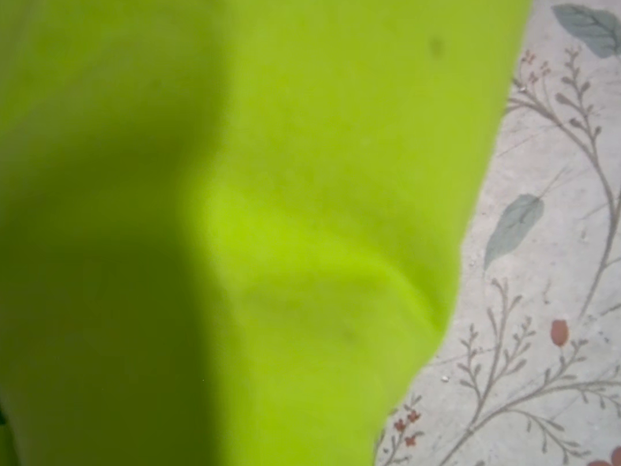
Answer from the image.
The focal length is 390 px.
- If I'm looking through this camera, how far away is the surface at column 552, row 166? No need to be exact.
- 0.15 m
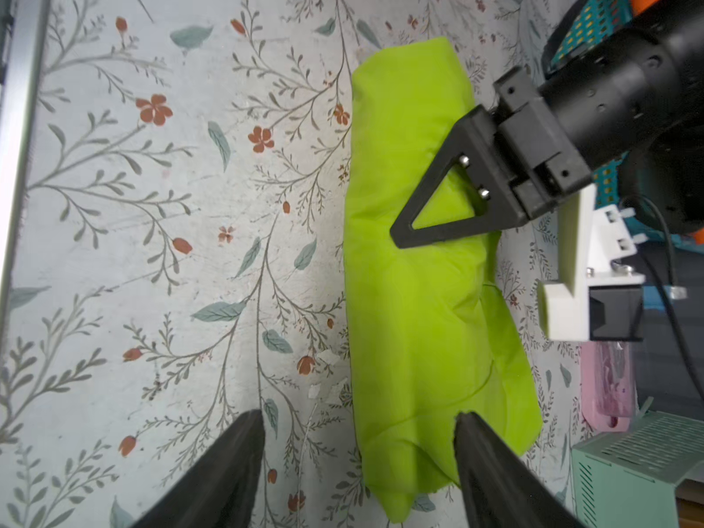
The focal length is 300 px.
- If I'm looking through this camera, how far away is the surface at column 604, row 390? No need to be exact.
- 0.39 m
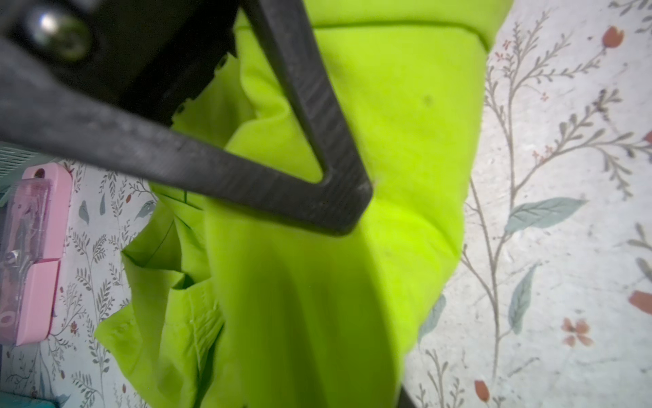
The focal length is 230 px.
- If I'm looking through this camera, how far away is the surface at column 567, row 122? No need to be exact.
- 0.10 m
